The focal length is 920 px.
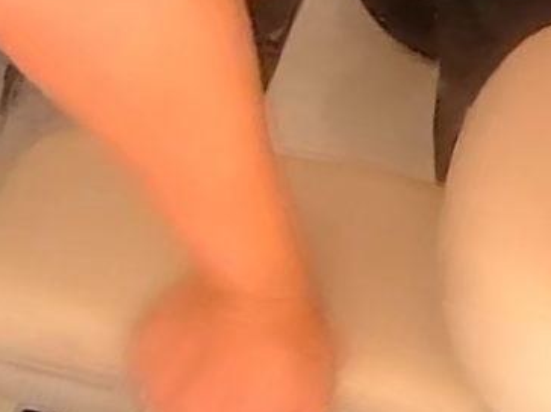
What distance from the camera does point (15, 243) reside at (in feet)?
1.83

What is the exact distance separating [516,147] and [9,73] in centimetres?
103.6

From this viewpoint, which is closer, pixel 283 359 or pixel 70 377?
pixel 283 359

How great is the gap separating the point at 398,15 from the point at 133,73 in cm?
96.6

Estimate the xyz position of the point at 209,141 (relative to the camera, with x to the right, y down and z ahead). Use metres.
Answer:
(-0.026, -0.026, 0.376)

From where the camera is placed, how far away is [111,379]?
53.5cm

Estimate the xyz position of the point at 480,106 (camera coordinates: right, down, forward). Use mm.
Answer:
(101, -49, 446)

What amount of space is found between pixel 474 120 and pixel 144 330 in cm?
19.8

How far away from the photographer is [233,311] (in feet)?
1.47

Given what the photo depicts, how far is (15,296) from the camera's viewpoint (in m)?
0.54

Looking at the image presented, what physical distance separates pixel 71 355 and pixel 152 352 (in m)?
0.09

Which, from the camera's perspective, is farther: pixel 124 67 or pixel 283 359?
pixel 283 359

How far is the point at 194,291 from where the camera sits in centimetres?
47.0

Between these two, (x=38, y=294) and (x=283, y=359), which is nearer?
(x=283, y=359)

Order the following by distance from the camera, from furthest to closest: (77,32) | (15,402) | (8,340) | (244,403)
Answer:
(15,402) > (8,340) > (244,403) > (77,32)

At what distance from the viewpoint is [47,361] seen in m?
0.53

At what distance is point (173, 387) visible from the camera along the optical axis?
1.469ft

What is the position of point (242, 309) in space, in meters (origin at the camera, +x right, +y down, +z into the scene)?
(-0.016, 0.051, 0.448)

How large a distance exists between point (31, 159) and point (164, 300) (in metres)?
0.15

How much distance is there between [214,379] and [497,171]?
0.549ft

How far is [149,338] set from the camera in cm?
47.0

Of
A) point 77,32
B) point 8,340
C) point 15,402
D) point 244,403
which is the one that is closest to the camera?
point 77,32

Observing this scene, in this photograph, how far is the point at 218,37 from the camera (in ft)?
1.16
